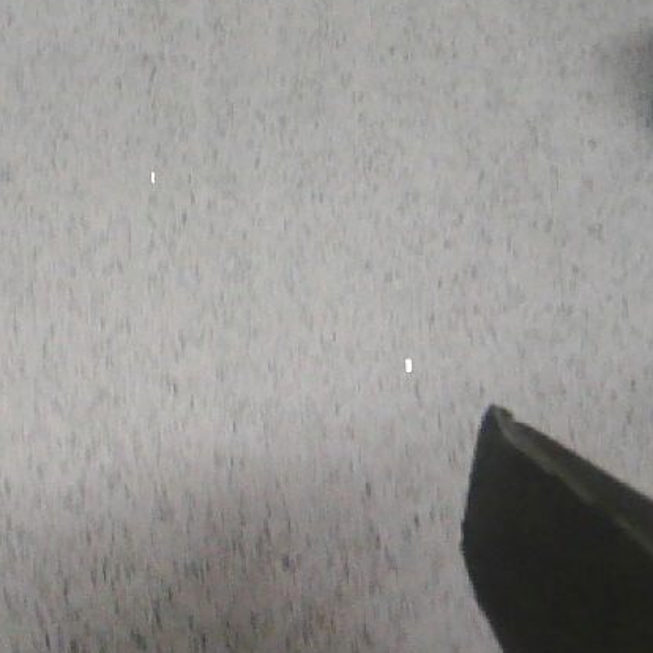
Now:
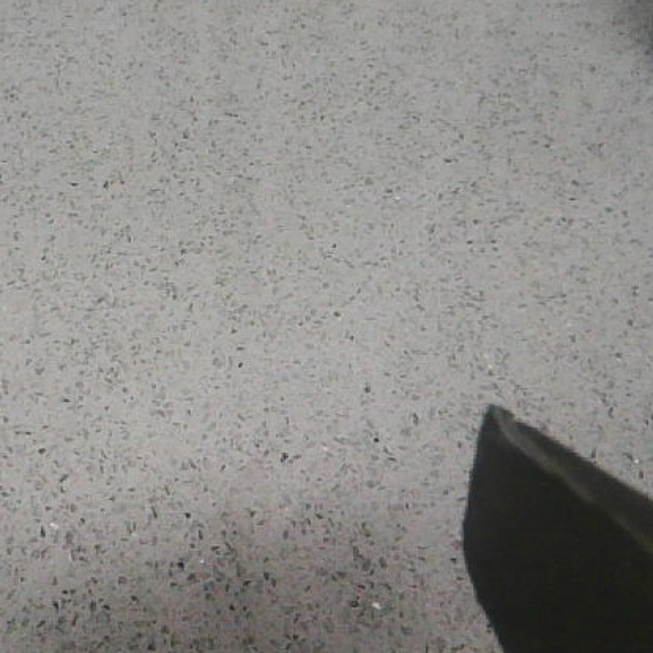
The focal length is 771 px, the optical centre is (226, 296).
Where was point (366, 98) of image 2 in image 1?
[365, 177]
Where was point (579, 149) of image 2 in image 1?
[579, 231]
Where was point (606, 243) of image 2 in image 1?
[606, 335]
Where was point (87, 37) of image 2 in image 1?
[83, 110]
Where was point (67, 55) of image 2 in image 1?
[63, 131]
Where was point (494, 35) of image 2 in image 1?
[494, 106]
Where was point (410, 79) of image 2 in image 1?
[410, 155]
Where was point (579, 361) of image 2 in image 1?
hidden
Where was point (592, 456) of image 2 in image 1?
hidden
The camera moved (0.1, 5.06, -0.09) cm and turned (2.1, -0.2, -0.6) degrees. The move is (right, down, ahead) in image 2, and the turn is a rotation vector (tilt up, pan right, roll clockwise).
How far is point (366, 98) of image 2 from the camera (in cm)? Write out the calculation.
Same point in image 1: (365, 177)
Lens distortion: small
With the camera's turn undone = (365, 177) rotated by (-2.1, 0.2, 0.6) degrees = (368, 207)
Parallax in y = 207 - 98 = 109 px
Pixels from centre = 207 - 296 = -89 px
Depth = (focal length · move down - pixels from centre · move ahead) / parallax = (771 · 5.06 - (-89) · (-0.09)) / 109 = (3901.26 - 8.01) / 109 = 3893.25 / 109 = 35.7 cm
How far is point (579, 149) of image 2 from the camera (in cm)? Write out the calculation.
Same point in image 1: (579, 231)
Lens distortion: small
With the camera's turn undone = (579, 231) rotated by (-2.1, 0.2, 0.6) degrees = (582, 263)
Parallax in y = 263 - 149 = 114 px
Pixels from centre = 263 - 296 = -33 px
Depth = (focal length · move down - pixels from centre · move ahead) / parallax = (771 · 5.06 - (-33) · (-0.09)) / 114 = (3901.26 - 2.97) / 114 = 3898.29 / 114 = 34.2 cm
